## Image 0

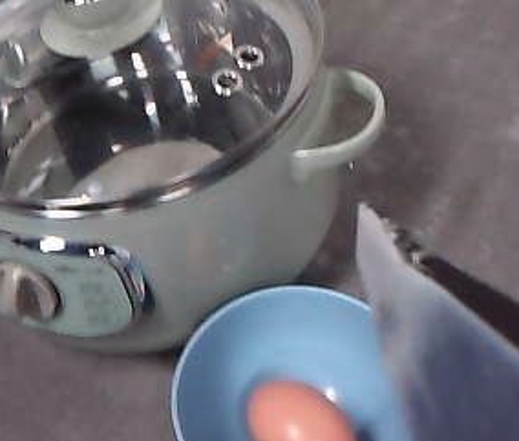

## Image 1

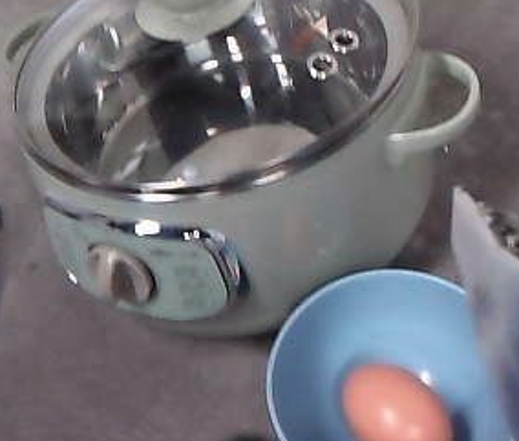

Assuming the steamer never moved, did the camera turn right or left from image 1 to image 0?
right
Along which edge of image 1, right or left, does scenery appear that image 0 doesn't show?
left
